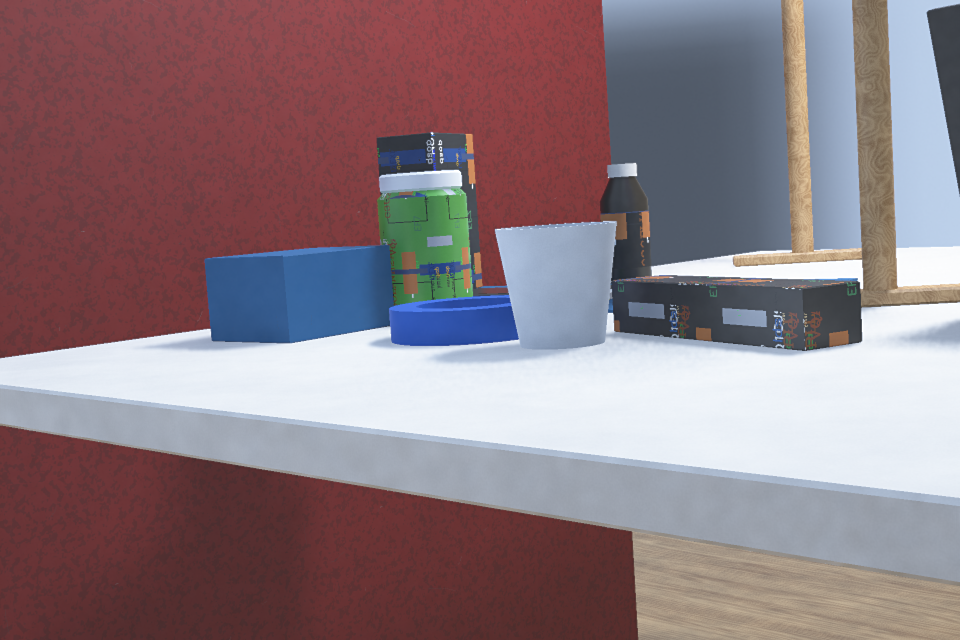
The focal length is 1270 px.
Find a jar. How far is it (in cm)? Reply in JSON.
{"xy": [426, 235], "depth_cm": 103.1}
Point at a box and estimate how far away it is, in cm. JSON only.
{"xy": [299, 294], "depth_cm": 96.6}
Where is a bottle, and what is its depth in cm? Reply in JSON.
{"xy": [630, 224], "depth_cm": 130.6}
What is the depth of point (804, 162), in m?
1.463
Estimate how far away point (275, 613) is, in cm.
152.1
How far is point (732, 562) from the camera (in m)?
2.668
